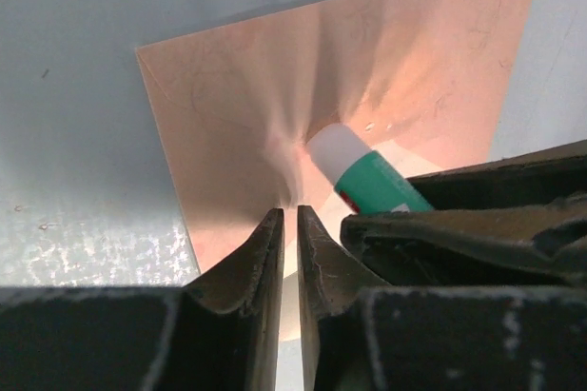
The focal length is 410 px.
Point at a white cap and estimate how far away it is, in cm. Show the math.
Pixel: (337, 148)
Edge pixels: (318, 166), (353, 133)
Size in the image = sqrt((353 - 318)**2 + (166 - 133)**2) = 48 px
True size ~ 1.6 cm
Depth = focal length * true size / size in the image = 410 * 1.6 / 48 = 13.7 cm
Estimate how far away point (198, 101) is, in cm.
11.0
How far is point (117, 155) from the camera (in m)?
0.10
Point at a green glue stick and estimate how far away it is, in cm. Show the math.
Pixel: (373, 188)
Edge pixels: (344, 201), (385, 160)
Size in the image = sqrt((385 - 344)**2 + (201 - 160)**2) = 58 px
True size ~ 1.9 cm
Depth = focal length * true size / size in the image = 410 * 1.9 / 58 = 13.4 cm
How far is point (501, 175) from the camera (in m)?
0.11
